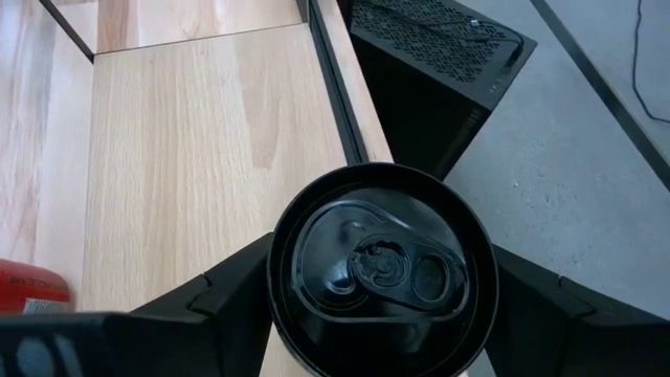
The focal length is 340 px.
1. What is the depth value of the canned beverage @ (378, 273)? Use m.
about 0.071 meters
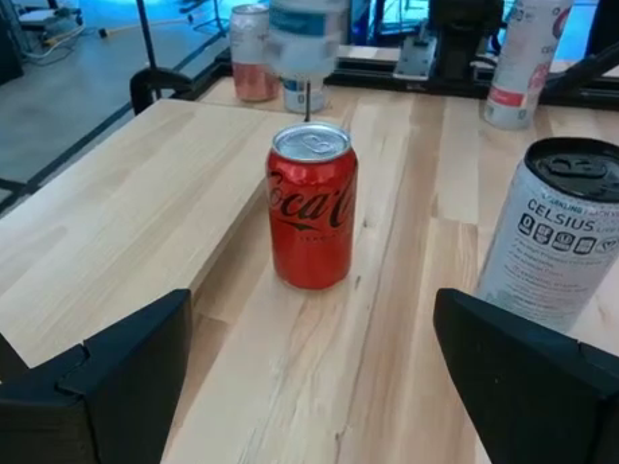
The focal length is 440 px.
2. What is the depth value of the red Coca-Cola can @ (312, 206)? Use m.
about 0.307 meters
